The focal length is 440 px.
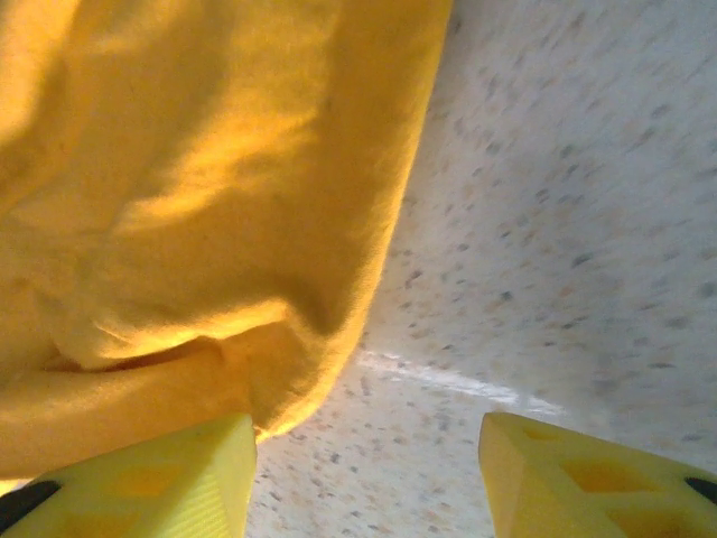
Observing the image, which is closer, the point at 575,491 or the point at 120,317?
the point at 575,491

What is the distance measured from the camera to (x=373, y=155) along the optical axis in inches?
4.70

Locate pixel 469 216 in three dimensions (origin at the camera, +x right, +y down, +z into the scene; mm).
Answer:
(30, -16, 121)

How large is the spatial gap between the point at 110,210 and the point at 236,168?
0.052 meters

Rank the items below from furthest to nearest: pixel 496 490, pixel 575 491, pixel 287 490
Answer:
pixel 287 490
pixel 496 490
pixel 575 491

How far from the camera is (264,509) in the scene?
16.4cm

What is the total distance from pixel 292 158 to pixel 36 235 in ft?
0.358

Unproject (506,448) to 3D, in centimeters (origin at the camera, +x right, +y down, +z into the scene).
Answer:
(2.6, 3.1, 7.7)

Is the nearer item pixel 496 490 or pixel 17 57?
pixel 496 490

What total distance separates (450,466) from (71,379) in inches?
5.28

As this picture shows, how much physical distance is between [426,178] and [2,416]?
17.1 cm

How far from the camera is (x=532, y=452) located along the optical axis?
0.072 metres

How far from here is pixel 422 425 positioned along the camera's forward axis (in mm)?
136

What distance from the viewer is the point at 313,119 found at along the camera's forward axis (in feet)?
0.410

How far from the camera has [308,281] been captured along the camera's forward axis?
0.131 metres

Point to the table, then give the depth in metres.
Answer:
[582,224], 0.111 metres

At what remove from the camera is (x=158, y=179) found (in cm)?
13.0

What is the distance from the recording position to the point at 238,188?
132 millimetres
